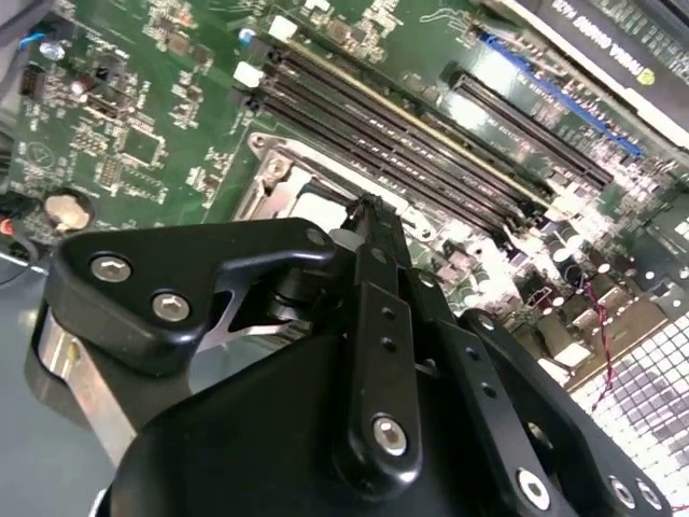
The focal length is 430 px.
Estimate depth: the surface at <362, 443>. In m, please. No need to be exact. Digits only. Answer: 0.06
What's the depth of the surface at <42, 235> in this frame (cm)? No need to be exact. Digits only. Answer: 22
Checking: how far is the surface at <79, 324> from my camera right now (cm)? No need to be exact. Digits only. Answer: 7
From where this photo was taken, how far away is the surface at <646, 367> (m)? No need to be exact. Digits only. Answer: 0.29
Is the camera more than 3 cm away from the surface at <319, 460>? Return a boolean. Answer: True
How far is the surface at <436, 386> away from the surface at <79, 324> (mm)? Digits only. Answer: 69
